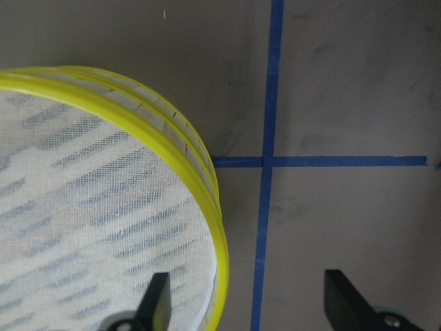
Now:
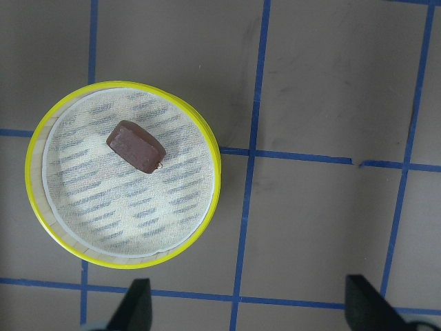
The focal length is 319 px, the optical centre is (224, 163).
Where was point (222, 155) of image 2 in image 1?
[219, 171]
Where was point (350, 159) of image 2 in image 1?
[424, 158]
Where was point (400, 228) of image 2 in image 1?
out of view
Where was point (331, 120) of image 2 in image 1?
[398, 97]
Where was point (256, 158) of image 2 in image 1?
[275, 169]
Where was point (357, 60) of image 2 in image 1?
out of view
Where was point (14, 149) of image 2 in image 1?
out of view
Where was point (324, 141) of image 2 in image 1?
[385, 132]
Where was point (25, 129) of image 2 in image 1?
out of view
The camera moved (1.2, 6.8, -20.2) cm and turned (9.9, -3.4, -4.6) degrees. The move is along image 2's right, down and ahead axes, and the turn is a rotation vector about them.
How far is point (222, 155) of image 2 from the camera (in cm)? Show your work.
Same point in image 1: (219, 171)
Lens distortion: small
With the camera's turn undone = (219, 171) rotated by (-9.9, 3.4, 4.6) degrees = (235, 227)
Shift in y = 227 - 155 = 72 px
Pixels from centre = 227 - 163 = 64 px
Depth = (focal length * move down - pixels from centre * move ahead) / shift = (319 * 6.8 - 64 * (-20.2)) / 72 = (2169.2 - (-1292.8)) / 72 = 3462 / 72 = 48.1 cm
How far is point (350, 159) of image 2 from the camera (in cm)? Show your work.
Same point in image 1: (424, 158)
Lens distortion: small
With the camera's turn undone = (424, 158) rotated by (-9.9, 3.4, 4.6) degrees = (453, 232)
Shift in x = 453 - 350 = 103 px
Pixels from centre = 453 - 224 = 229 px
Depth = (focal length * move right - pixels from centre * move ahead) / shift = (319 * 1.2 - 229 * (-20.2)) / 103 = (382.8 - (-4625.8)) / 103 = 5008.6 / 103 = 48.6 cm
